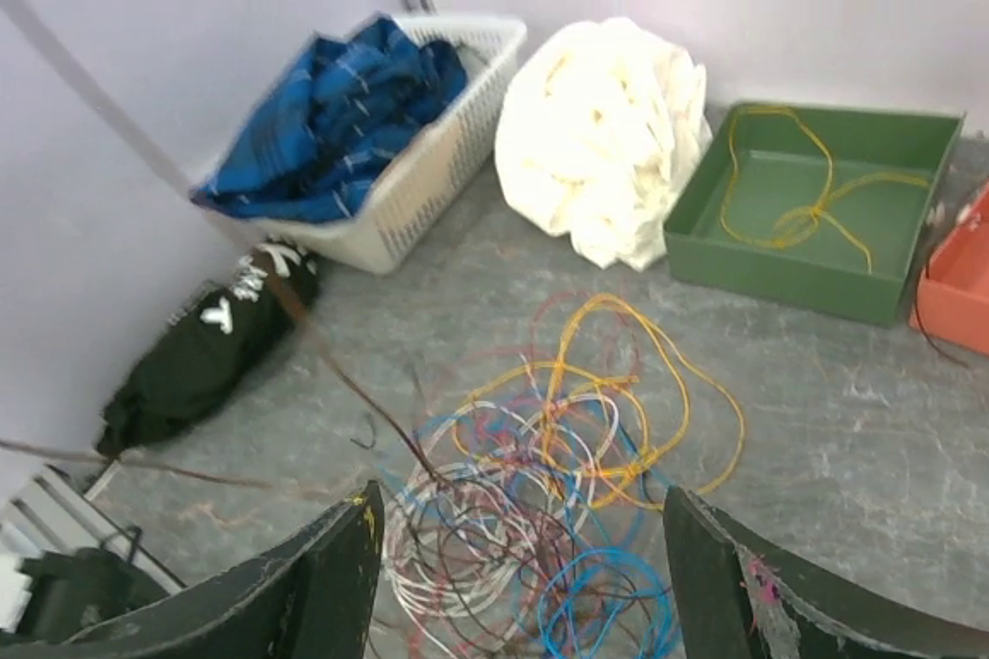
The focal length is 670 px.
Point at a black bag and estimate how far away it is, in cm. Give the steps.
Pixel: (224, 328)
Edges: (112, 457), (296, 248)
Size in pixels = √((296 - 112)² + (457 - 248)²) = 278 px
Physical size ≈ 29.2 cm
Depth = focal length · physical size / size in pixels = 670 · 29.2 / 278 = 70.4 cm
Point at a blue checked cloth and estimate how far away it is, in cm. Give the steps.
Pixel: (354, 101)
Edges: (276, 84), (380, 173)
Size in pixels = √((380 - 276)² + (173 - 84)²) = 137 px
Physical size ≈ 12.0 cm
Depth = focal length · physical size / size in pixels = 670 · 12.0 / 137 = 58.7 cm
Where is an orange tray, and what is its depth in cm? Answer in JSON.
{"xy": [988, 303], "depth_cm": 45.1}
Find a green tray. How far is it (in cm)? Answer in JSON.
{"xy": [820, 274], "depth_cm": 51.4}
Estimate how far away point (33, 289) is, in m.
0.66
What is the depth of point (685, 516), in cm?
13.1
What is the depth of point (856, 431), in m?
0.49
